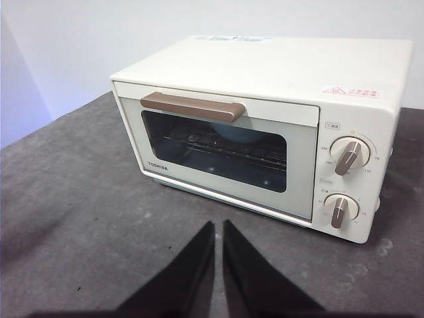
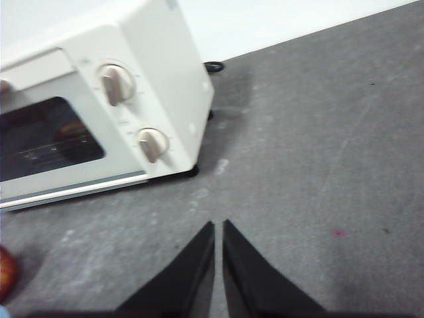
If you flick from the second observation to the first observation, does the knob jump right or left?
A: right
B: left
A
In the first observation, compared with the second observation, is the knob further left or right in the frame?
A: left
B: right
B
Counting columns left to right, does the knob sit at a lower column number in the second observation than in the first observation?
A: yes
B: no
A
